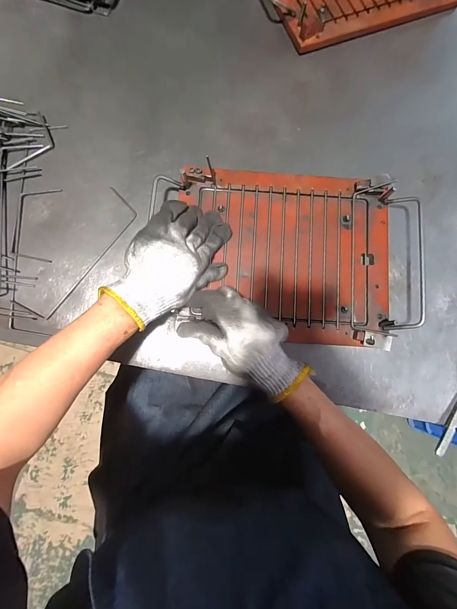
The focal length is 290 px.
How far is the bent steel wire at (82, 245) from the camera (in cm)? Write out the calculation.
Edges: (114, 189), (15, 303)
Actual span ≈ 21.6 cm
Span in the image = √((114 − 15)² + (303 − 189)²) = 151 px
Depth = focal length × actual span ÷ span in the image = 290 × 21.6 ÷ 151 = 41.5 cm
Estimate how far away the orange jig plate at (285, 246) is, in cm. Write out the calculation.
Edges: (179, 192), (393, 191)
Actual span ≈ 29.7 cm
Span in the image = √((393 − 179)² + (192 − 191)²) = 214 px
Depth = focal length × actual span ÷ span in the image = 290 × 29.7 ÷ 214 = 40.2 cm
